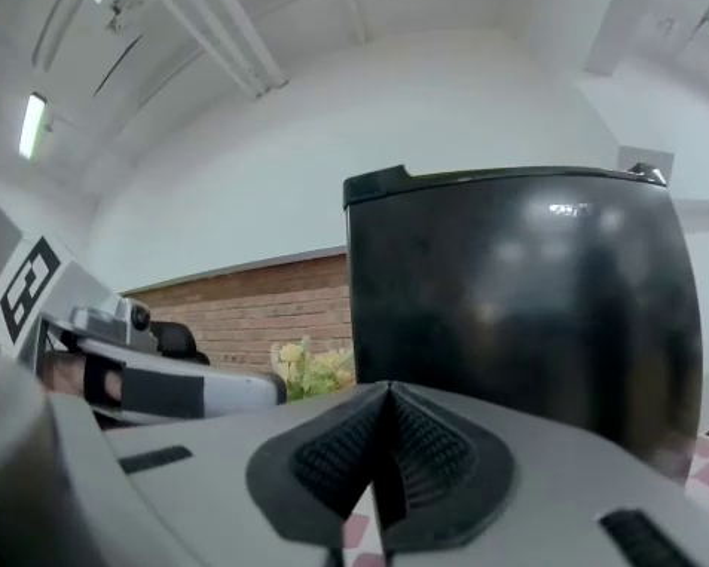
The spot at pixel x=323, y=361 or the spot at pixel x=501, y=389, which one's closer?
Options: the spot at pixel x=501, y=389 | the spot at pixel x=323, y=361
the spot at pixel x=501, y=389
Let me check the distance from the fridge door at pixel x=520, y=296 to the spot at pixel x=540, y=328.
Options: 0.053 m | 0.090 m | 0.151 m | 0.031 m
0.031 m
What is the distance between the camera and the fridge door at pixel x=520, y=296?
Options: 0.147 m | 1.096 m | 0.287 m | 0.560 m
0.147 m
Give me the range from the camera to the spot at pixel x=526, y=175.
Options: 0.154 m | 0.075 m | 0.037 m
0.154 m
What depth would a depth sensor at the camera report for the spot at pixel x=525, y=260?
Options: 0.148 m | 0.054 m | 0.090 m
0.148 m
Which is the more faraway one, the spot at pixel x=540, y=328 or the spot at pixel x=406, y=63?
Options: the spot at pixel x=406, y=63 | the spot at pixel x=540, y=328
the spot at pixel x=406, y=63
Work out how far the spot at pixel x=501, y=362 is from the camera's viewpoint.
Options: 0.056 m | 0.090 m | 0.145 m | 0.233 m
0.145 m
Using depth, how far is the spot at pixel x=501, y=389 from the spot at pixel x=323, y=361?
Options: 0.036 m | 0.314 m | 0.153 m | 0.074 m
0.314 m
